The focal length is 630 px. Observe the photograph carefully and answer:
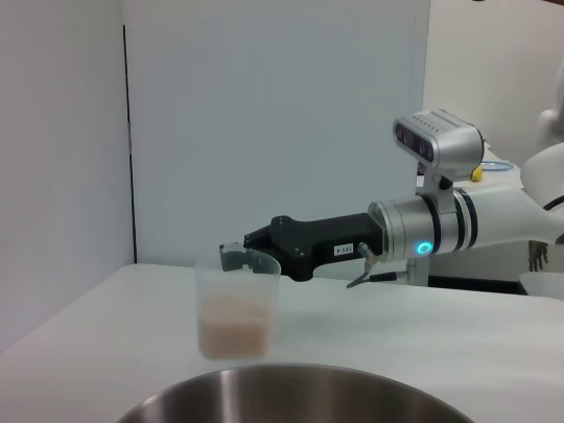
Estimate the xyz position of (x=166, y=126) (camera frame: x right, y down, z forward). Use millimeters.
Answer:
(-159, -117, 874)

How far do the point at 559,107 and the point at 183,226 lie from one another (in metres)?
1.676

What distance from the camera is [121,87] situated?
0.855m

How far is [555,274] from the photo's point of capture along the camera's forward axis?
232.3 cm

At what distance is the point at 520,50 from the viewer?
242.9 cm

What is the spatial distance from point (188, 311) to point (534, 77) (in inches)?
82.15

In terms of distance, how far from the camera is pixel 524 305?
30.26 inches

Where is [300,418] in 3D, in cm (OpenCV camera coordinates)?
(1.1, 13.1, 40.1)

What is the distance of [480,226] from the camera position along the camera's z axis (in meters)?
0.575

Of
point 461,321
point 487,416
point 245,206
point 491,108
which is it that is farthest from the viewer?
point 491,108

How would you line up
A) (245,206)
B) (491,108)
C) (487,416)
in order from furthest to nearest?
(491,108) > (245,206) > (487,416)

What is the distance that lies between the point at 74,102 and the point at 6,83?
5.00 inches

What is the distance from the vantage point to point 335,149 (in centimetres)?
82.9

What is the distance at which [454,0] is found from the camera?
2.438 metres

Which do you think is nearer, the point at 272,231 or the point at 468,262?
the point at 272,231

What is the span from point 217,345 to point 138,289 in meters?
0.253

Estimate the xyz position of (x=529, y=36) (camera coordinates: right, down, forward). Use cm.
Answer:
(90.5, -64.4, 241.2)

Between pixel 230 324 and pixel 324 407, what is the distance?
0.199 m

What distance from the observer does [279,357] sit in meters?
0.632

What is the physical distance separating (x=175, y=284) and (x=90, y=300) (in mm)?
113

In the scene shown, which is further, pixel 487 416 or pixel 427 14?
pixel 427 14

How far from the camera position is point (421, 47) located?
773 millimetres
